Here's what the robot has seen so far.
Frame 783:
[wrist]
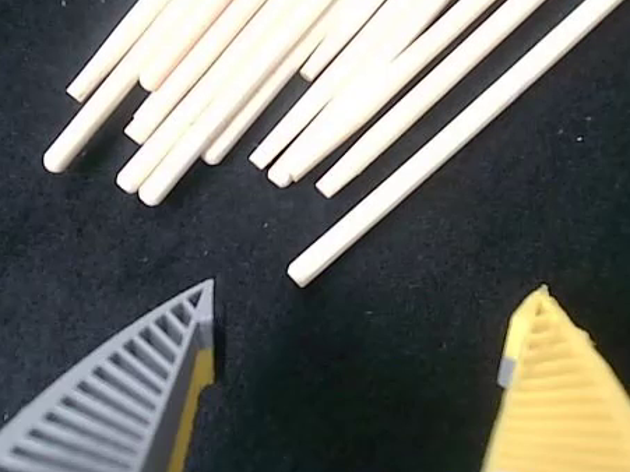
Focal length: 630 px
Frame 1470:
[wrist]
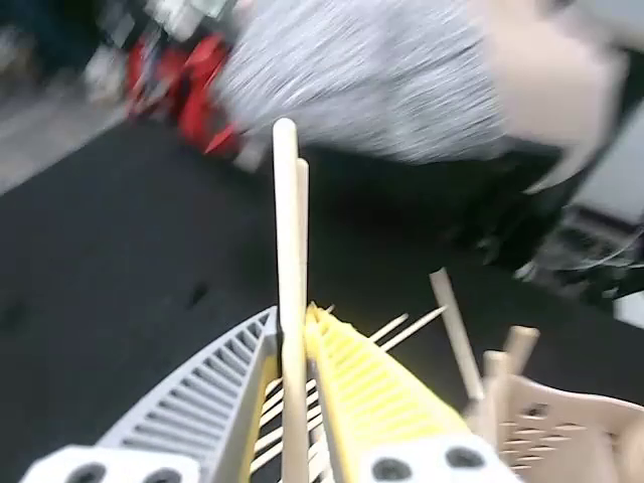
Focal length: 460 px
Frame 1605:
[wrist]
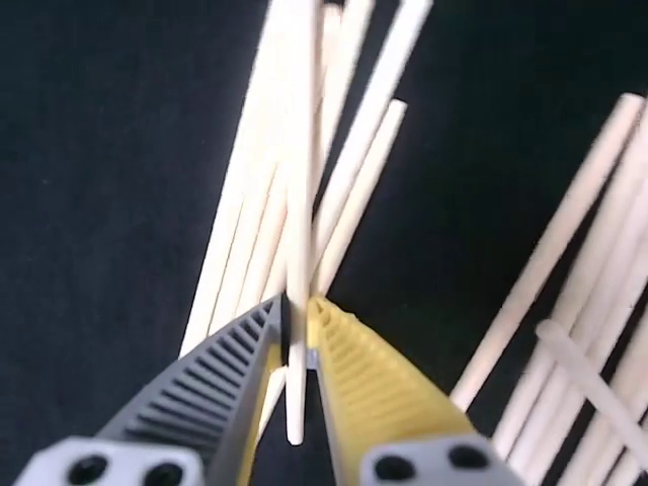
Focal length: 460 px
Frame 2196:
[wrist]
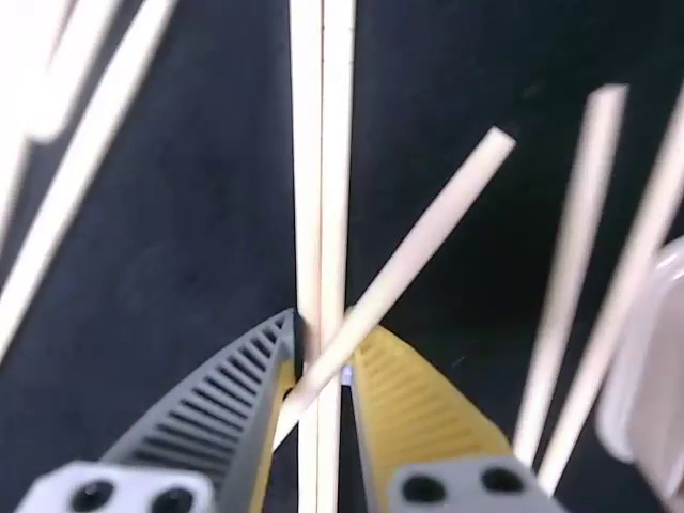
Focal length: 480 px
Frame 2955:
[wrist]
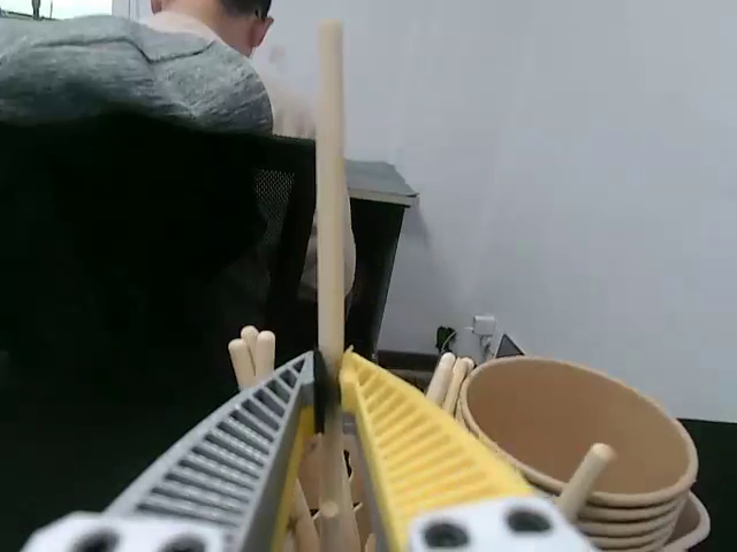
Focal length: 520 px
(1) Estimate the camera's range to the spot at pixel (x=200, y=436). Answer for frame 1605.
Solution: 8.3cm
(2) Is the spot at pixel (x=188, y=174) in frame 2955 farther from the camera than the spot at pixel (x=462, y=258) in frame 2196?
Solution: yes
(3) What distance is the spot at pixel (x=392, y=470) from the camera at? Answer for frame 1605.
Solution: 7.4cm
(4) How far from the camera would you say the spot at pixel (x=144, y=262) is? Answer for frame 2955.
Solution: 54.8cm
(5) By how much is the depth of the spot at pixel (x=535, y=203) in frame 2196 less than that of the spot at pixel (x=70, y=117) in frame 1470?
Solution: 188.9cm
